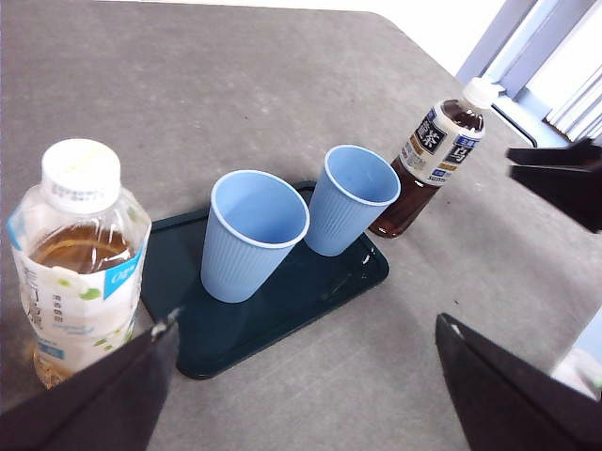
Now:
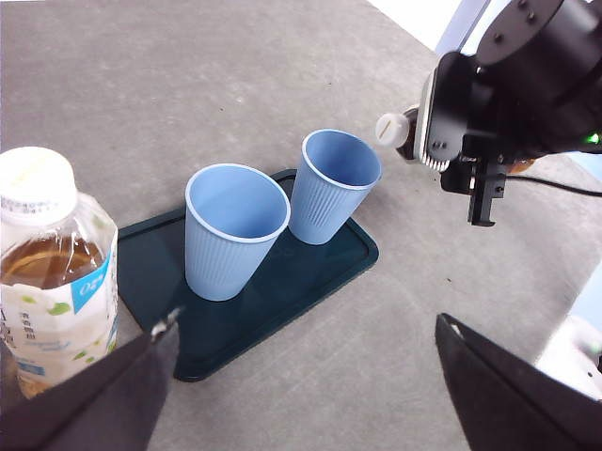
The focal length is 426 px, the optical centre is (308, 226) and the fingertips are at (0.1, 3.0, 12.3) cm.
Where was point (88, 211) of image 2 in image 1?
[127, 204]
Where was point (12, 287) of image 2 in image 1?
[51, 270]
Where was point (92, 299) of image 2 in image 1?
[121, 287]
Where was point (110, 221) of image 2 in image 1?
[145, 215]
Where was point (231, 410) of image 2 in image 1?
[235, 411]
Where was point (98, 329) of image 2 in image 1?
[121, 318]
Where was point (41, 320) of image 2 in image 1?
[72, 304]
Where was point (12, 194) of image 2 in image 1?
[64, 181]
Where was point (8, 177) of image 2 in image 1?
[62, 165]
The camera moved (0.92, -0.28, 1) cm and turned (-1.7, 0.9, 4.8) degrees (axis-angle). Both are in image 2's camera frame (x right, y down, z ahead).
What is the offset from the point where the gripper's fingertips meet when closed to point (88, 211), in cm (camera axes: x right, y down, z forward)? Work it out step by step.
Same point in image 1: (127, 204)
Lens distortion: small
Corrected for the turn = (127, 204) rotated by (1.7, -0.9, -4.8) degrees = (117, 207)
Disparity in x = 117 − 88 = 29 px
Pixels from centre = 117 − 308 = -191 px
Depth = (focal length × move right − pixels from centre × move ahead) ÷ disparity = (426 × 0.92 − (-191) × 1) ÷ 29 = (391.92 − (-191)) ÷ 29 = 582.92 ÷ 29 = 20.1 cm
Right of the camera = (x − centre x) × depth ÷ focal length = (88 − 308) × 20.1 ÷ 426 = -10.4 cm
Down from the camera = (y − centre y) × depth ÷ focal length = (211 − 226) × 20.1 ÷ 426 = -0.7 cm
From the fingertips = (right, down, depth) − fingertips = (-10.4, -0.7, 20.1) − (0.1, 3.0, 12.3) = (-10.5, -3.7, 7.8) cm
Would the fingertips close on that exact spot? no
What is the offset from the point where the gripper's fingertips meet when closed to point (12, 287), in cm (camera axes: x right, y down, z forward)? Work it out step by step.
Same point in image 1: (51, 270)
Lens distortion: small
Corrected for the turn = (51, 270) rotated by (1.7, -0.9, -4.8) degrees = (47, 279)
Disparity in x = 47 − 12 = 35 px
Pixels from centre = 47 − 308 = -261 px
Depth = (focal length × move right − pixels from centre × move ahead) ÷ disparity = (426 × 0.92 − (-261) × 1) ÷ 35 = (391.92 − (-261)) ÷ 35 = 652.92 ÷ 35 = 18.7 cm
Right of the camera = (x − centre x) × depth ÷ focal length = (12 − 308) × 18.7 ÷ 426 = -13.0 cm
Down from the camera = (y − centre y) × depth ÷ focal length = (287 − 226) × 18.7 ÷ 426 = 2.7 cm
From the fingertips = (right, down, depth) − fingertips = (-13.0, 2.7, 18.7) − (0.1, 3.0, 12.3) = (-13.1, -0.3, 6.4) cm
Would the fingertips close on that exact spot? no
